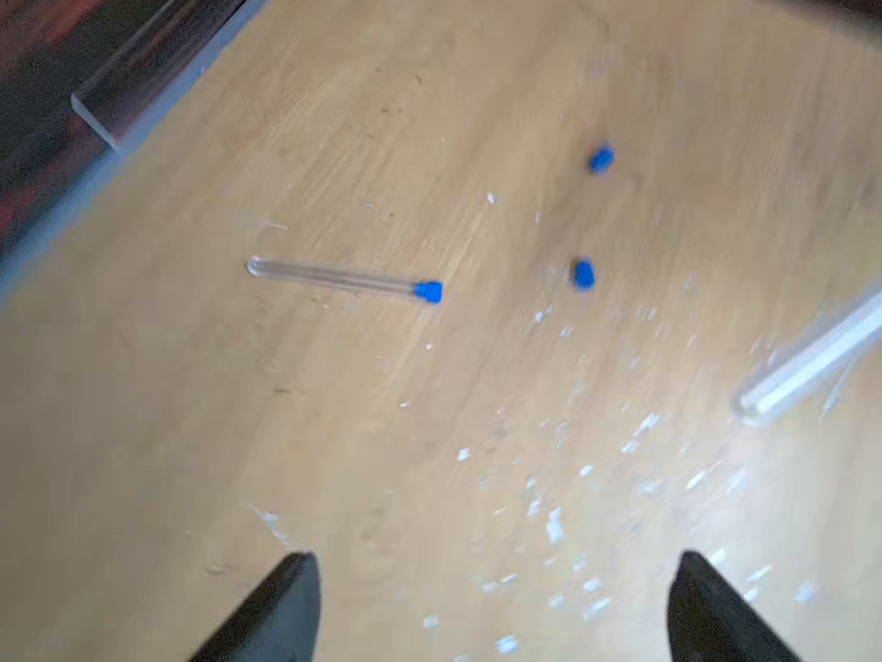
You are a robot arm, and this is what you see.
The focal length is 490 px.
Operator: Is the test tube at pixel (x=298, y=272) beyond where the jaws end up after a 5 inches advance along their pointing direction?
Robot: yes
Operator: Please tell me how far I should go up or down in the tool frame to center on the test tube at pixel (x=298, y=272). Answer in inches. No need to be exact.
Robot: down: 3 inches
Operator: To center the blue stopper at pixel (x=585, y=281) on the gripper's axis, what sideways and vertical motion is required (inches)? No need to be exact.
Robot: right: 3 inches and down: 3 inches
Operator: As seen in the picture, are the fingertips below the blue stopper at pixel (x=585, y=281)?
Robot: yes
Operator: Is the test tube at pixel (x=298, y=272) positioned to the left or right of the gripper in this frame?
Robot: left
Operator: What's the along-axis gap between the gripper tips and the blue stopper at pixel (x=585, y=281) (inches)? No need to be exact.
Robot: 12 inches
